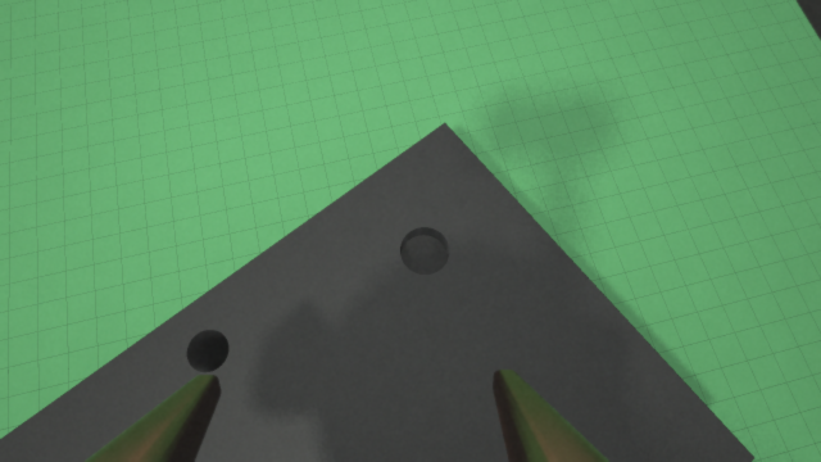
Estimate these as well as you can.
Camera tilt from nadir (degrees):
18
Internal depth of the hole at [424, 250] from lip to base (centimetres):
1
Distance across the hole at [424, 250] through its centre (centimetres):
2
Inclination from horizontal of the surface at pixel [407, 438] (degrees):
0
